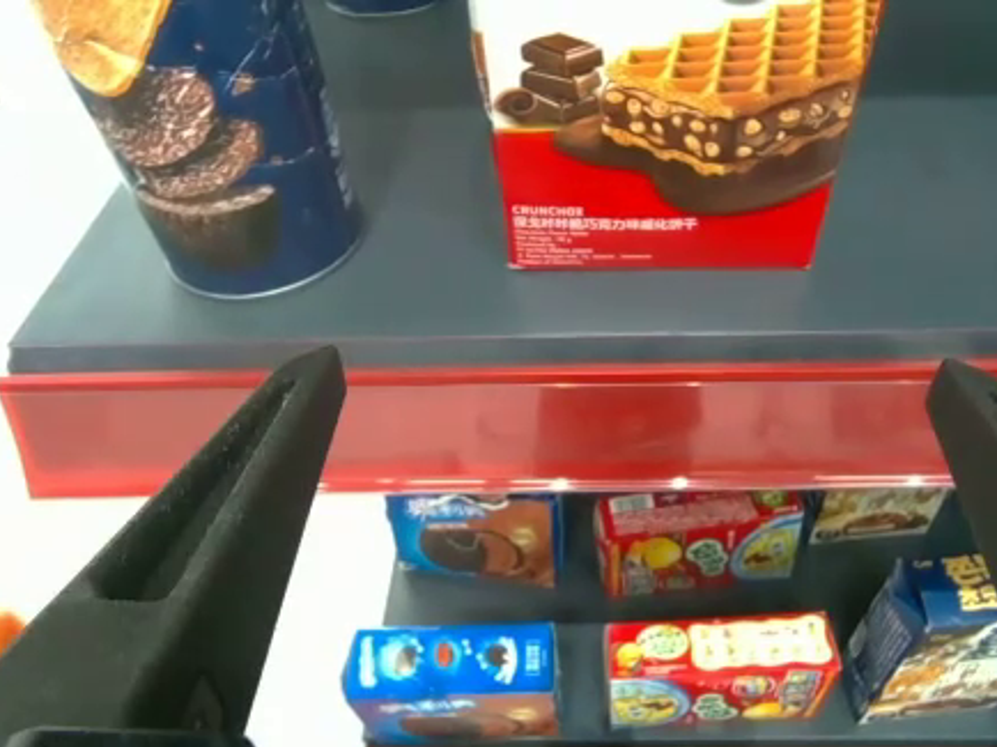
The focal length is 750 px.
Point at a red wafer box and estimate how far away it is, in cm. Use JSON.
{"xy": [722, 667], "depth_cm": 49.5}
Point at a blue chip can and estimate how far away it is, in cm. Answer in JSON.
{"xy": [196, 70], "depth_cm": 18.2}
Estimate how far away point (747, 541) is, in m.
0.572
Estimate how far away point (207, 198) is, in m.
0.205
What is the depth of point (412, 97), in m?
0.298
